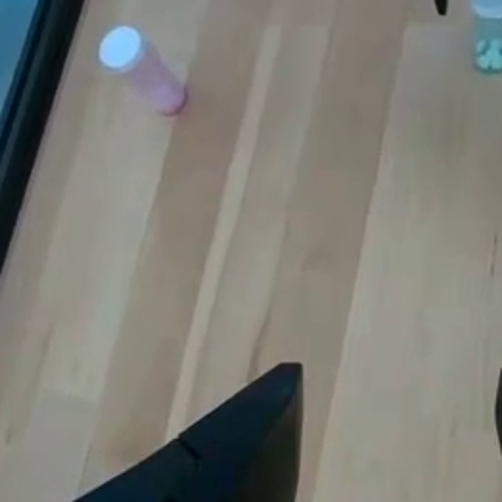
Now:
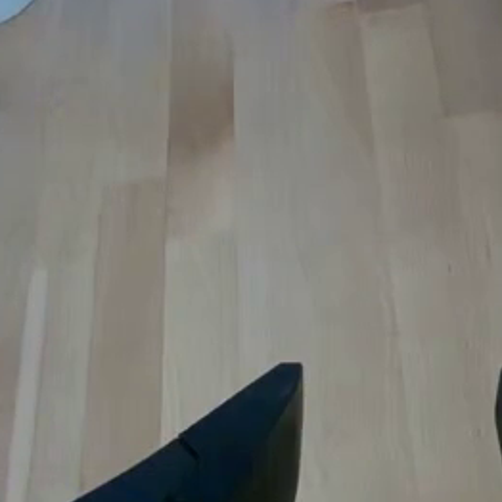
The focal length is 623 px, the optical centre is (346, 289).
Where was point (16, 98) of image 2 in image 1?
out of view
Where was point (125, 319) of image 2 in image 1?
[352, 94]
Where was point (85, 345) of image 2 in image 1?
[308, 112]
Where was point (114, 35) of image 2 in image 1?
out of view
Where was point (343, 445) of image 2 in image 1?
out of view
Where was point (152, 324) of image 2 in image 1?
[378, 105]
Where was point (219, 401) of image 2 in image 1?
[433, 192]
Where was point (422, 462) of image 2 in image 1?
out of view
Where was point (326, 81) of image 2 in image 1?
out of view
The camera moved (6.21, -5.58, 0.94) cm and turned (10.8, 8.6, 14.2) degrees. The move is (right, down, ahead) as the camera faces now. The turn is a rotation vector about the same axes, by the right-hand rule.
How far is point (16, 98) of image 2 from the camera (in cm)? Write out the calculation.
Same point in image 1: out of view, so can't triangulate
Depth by eye ≈ 46.7 cm
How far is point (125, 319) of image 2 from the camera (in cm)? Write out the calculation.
Same point in image 1: (352, 94)
Lens distortion: small
With the camera's turn undone = (352, 94) rotated by (-10.8, -8.6, -14.2) degrees = (227, 230)
Shift in x = 227 - 125 = 102 px
Pixels from centre = 227 - 346 = -119 px
Depth = (focal length × move right - pixels from centre × move ahead) / shift = (623 × 6.21 - (-119) × 0.94) / 102 = (3868.83 - (-111.86)) / 102 = 3980.69 / 102 = 39.0 cm
